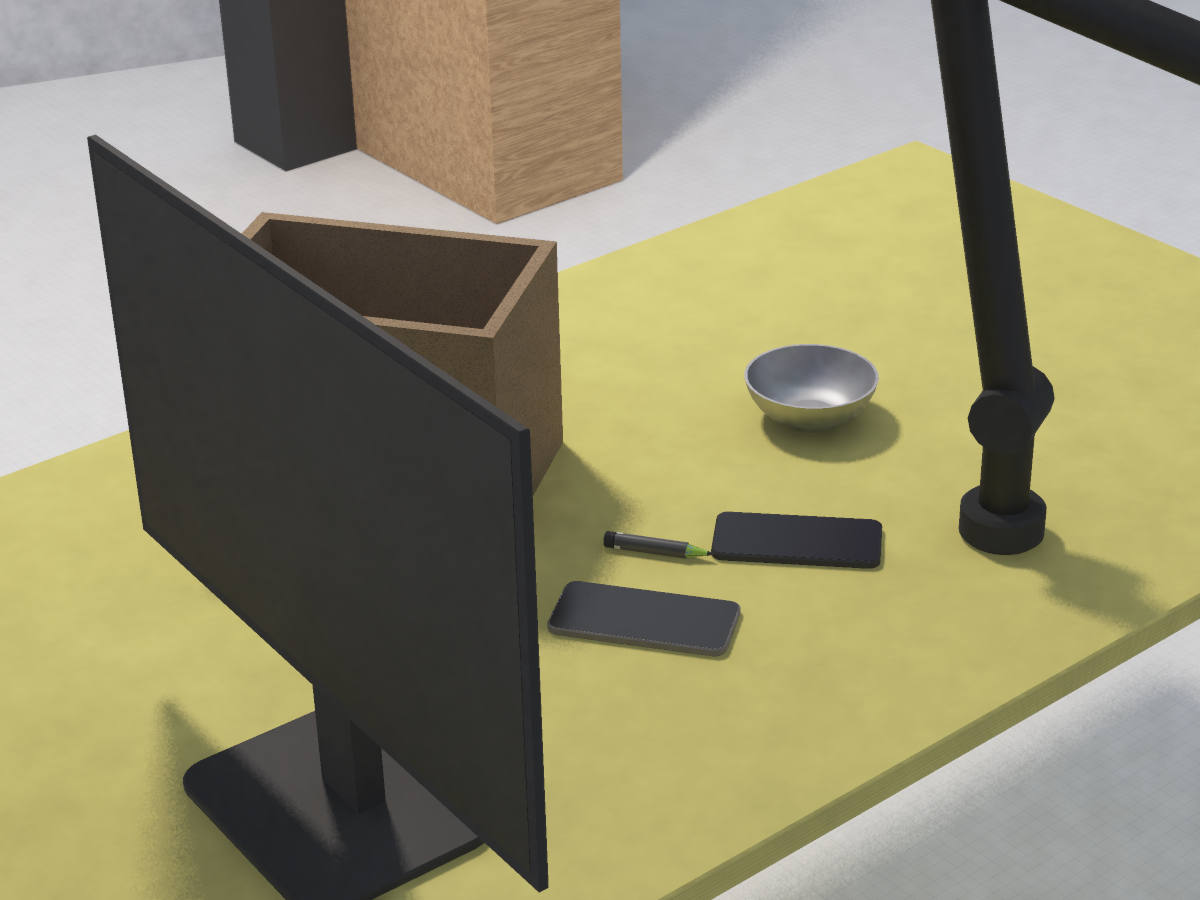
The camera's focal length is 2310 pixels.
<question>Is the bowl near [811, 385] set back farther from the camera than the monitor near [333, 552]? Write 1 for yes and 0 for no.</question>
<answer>1</answer>
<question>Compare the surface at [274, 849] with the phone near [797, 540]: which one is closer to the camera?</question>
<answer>surface at [274, 849]</answer>
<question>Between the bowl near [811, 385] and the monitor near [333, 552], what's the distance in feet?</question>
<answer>2.7</answer>
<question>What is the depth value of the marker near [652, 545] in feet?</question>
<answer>6.9</answer>
